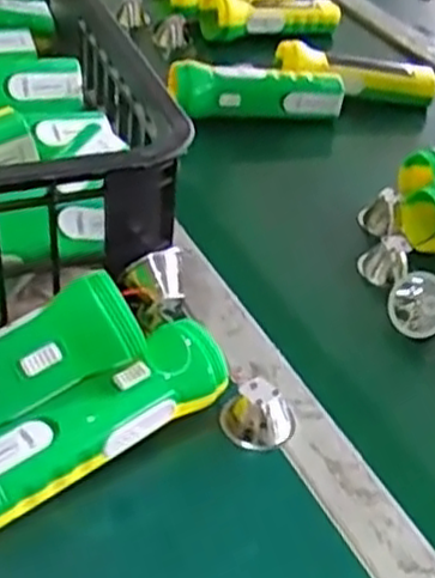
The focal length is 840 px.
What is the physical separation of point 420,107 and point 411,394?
0.379 metres

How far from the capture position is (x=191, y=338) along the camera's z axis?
49.0cm

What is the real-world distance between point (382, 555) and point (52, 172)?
0.264 meters

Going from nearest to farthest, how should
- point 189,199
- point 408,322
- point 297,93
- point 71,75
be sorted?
1. point 408,322
2. point 71,75
3. point 297,93
4. point 189,199

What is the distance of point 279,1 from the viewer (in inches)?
39.45

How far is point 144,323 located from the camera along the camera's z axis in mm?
515

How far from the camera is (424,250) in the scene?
2.143 feet

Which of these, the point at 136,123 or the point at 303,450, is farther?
the point at 136,123

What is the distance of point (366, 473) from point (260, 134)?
45.3cm

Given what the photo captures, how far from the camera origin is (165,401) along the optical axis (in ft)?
1.516

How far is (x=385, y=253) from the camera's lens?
25.17 inches

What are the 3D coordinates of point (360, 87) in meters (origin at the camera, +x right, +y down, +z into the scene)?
(0.144, -0.203, 0.857)

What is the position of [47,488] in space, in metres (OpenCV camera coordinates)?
(-0.088, 0.103, 0.434)

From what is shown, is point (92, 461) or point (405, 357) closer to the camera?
point (92, 461)

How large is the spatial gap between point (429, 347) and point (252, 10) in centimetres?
53.3

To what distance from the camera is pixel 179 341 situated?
0.483m

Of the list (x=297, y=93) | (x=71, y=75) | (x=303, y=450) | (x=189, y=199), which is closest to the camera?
(x=303, y=450)

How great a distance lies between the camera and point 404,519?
0.453 metres

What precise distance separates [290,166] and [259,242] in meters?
0.106

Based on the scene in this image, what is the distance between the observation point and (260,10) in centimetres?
98.9

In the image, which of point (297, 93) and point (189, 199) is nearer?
point (297, 93)

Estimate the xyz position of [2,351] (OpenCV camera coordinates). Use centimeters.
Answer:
(-11.0, 3.2, 43.4)

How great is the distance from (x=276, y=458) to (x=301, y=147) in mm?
454
